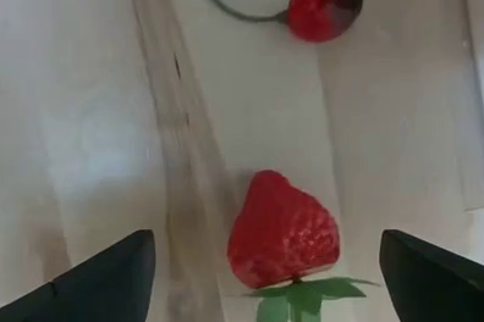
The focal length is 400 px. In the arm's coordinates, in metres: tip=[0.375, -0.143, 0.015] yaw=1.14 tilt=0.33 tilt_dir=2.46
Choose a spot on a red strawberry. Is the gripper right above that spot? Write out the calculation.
Red strawberry: pixel (282, 236)
Going straight down, the gripper lands at: (280, 247)
Gap right in the image: about -0.001 m
Gap up in the image: about 0.005 m
Image right, in the arm's axes = (cos(yaw), sin(yaw)) = (cos(1.14), sin(1.14)) = (0.418, 0.909)
Image up, in the arm's axes = (-sin(yaw), cos(yaw)) = (-0.909, 0.418)
Move = gap right * image right + gap up * image up = -0.001 * (0.418, 0.909) + 0.005 * (-0.909, 0.418) = (-0.005, 0.001) m
Target = tip + move = (0.375, -0.143) + (-0.005, 0.001) = (0.370, -0.142) m
Distance to move = sqrt((-0.005)^2 + 0.001^2) = 0.005 m
Lined up (within 0.02 m)? 0.005 < 0.02, so yes
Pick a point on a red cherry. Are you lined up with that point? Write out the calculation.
Red cherry: pixel (323, 5)
Going straight down, the gripper lands at: (280, 247)
Gap right in the image: about 0.012 m
Gap up in the image: about 0.068 m
Image right, in the arm's axes = (cos(yaw), sin(yaw)) = (cos(1.14), sin(1.14)) = (0.418, 0.909)
Image up, in the arm's axes = (-sin(yaw), cos(yaw)) = (-0.909, 0.418)
Move = gap right * image right + gap up * image up = 0.012 * (0.418, 0.909) + 0.068 * (-0.909, 0.418) = (-0.057, 0.039) m
Target = tip + move = (0.375, -0.143) + (-0.057, 0.039) = (0.318, -0.104) m
Distance to move = sqrt((-0.057)^2 + 0.039^2) = 0.069 m
Lined up (within 0.02 m)? 0.069 >= 0.02, so no
